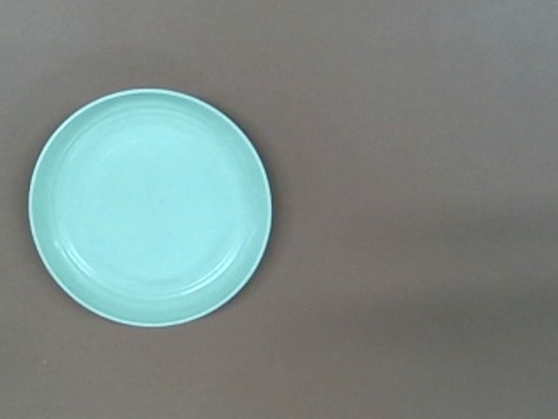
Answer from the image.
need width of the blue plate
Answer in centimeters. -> 19.9cm
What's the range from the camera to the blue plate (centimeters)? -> 55.0cm
